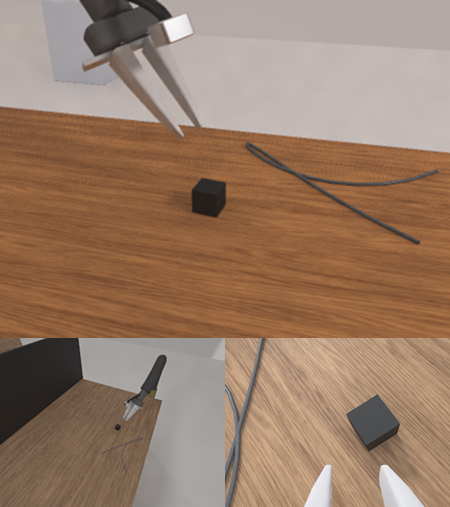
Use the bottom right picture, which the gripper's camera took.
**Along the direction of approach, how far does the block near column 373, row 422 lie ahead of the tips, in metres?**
About 0.060 metres.

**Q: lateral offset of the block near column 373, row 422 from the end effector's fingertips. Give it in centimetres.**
Right by 1.9 centimetres.

